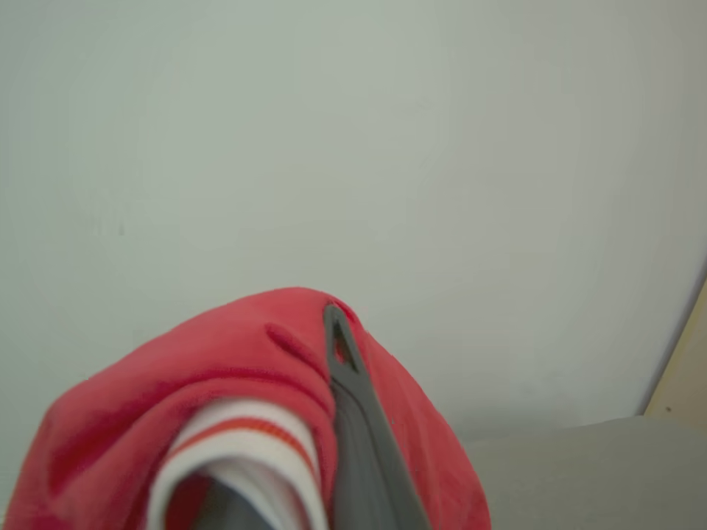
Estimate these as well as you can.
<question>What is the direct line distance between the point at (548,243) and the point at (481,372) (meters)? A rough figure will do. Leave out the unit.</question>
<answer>0.27</answer>
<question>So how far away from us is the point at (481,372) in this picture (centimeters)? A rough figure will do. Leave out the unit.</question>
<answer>73</answer>
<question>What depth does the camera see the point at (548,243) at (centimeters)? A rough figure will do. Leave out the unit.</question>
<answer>69</answer>
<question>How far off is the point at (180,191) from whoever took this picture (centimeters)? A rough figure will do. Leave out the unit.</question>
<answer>49</answer>
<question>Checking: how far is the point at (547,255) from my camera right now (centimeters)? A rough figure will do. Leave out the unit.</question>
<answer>70</answer>
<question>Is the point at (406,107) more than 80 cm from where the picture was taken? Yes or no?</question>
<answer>No.</answer>
